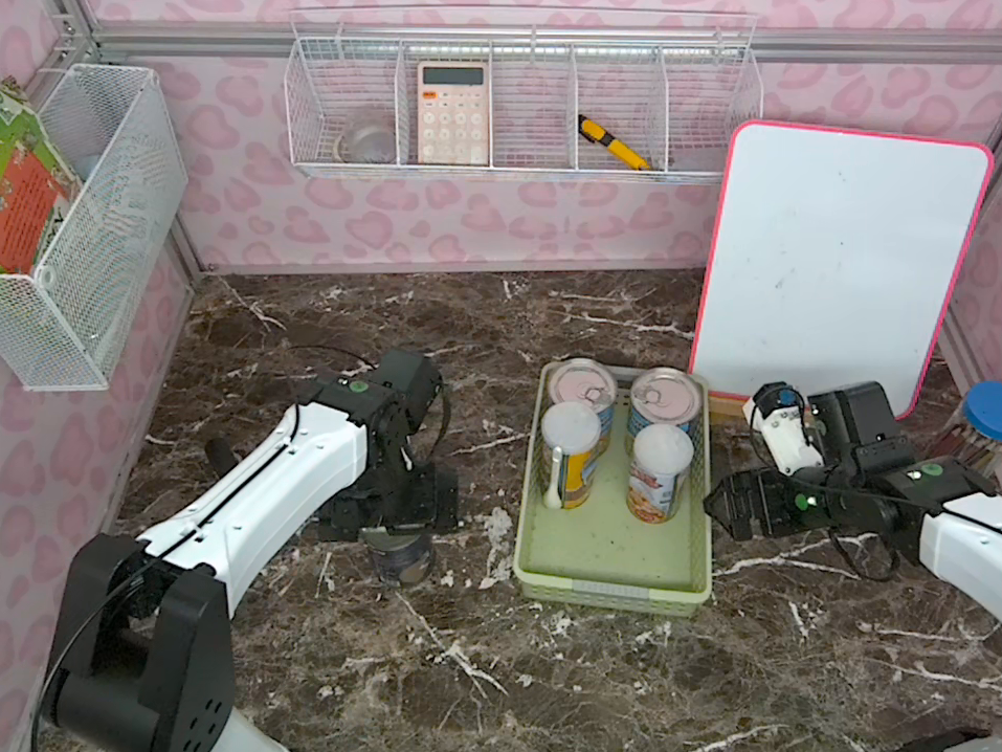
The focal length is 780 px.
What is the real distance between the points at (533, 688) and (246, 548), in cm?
46.4
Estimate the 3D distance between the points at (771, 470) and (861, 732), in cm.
29.8
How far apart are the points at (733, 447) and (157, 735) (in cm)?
75.6
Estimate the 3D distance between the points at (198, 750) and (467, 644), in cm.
43.7
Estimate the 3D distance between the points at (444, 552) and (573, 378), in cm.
25.9
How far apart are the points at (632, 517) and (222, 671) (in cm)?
57.9
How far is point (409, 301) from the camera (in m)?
1.196
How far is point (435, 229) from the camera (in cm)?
122.1
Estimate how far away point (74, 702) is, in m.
0.455
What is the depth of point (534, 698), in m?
0.832
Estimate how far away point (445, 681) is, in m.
0.841
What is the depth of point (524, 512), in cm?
87.7
